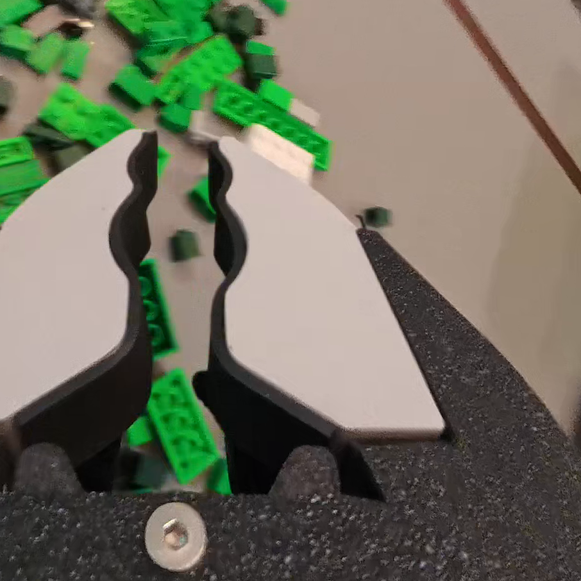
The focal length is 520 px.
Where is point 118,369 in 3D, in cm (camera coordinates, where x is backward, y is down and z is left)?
(-7.0, 1.0, 2.3)

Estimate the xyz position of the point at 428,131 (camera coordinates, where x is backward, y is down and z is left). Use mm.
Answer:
(-306, -94, -77)

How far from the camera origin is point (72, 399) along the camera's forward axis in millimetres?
66

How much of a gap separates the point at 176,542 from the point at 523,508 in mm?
37

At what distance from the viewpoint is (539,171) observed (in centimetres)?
38.1

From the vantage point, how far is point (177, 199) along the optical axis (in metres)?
0.193

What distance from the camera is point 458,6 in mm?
350

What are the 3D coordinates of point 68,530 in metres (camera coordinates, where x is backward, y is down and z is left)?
(-0.052, 0.022, 0.022)

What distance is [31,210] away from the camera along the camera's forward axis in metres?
0.089

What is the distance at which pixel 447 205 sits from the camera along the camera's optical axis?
1.012ft

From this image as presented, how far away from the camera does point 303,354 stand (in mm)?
77

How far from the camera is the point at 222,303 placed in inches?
3.18

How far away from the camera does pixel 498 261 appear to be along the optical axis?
0.332m
